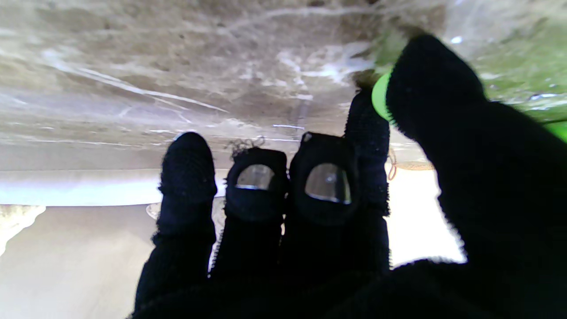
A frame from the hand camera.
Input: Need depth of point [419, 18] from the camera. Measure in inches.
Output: 2.8
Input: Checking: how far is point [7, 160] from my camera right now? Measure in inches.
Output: 12.4
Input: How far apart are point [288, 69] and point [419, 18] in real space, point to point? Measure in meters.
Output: 0.050
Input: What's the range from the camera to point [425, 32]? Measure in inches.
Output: 3.0
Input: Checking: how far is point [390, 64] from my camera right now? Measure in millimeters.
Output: 95
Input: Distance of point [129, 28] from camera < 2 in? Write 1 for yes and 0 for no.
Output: 0
